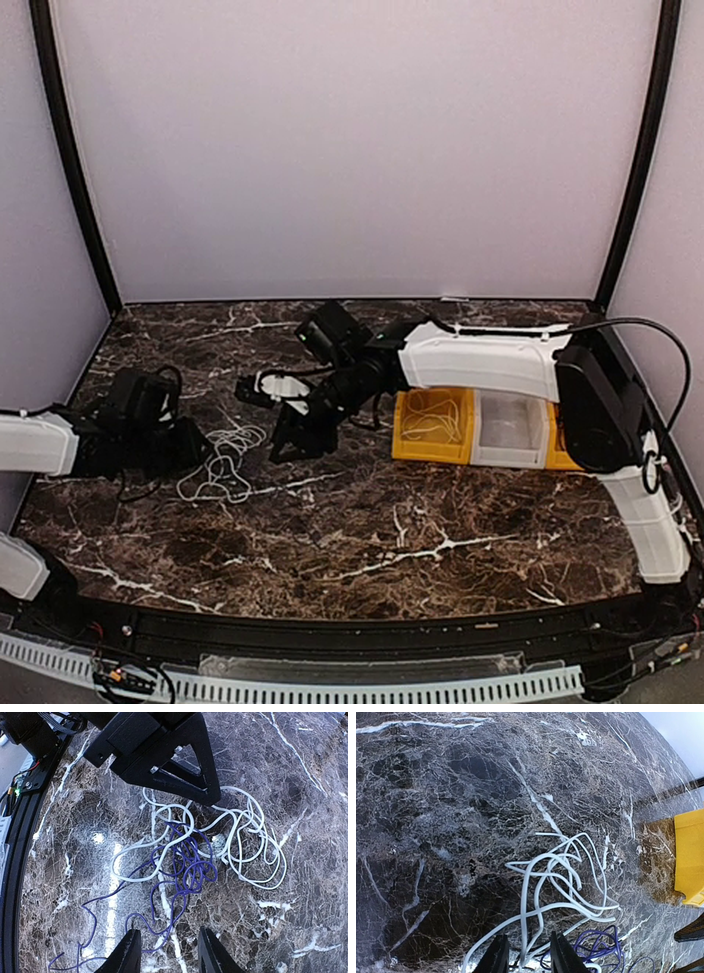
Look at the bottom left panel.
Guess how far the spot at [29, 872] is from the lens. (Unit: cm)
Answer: approximately 20.9 centimetres
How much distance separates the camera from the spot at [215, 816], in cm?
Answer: approximately 20.0 centimetres
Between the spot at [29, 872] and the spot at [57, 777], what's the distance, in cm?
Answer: approximately 16.1 centimetres
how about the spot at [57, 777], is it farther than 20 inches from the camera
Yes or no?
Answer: no
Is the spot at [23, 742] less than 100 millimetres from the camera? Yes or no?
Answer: no
